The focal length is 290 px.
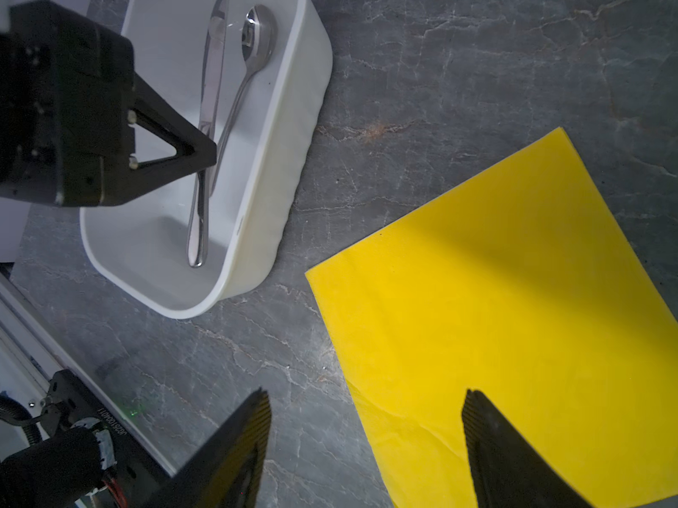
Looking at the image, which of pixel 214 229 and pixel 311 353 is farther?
pixel 214 229

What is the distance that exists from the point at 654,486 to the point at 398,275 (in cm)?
17.9

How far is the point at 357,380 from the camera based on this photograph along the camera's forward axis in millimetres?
219

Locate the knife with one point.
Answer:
(212, 79)

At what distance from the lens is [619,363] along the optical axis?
15.3cm

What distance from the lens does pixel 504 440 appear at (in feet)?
0.219

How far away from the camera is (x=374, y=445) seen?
8.39 inches

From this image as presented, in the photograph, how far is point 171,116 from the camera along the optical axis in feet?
0.572

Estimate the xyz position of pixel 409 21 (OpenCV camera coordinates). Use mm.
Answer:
(54, -165, 206)

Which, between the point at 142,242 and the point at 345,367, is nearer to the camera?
the point at 345,367

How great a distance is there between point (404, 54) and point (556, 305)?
0.195m

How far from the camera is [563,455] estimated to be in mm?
165

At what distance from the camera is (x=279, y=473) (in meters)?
0.251

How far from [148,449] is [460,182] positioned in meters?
0.383

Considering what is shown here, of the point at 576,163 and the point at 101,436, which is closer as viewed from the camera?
the point at 576,163

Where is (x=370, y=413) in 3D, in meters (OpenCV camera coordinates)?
(0.024, 0.111, 0.215)

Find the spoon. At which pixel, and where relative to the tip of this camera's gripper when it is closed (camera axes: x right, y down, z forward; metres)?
[254,39], offset (-0.079, -0.217, 0.148)

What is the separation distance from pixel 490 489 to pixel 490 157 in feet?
0.571

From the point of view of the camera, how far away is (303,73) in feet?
0.619
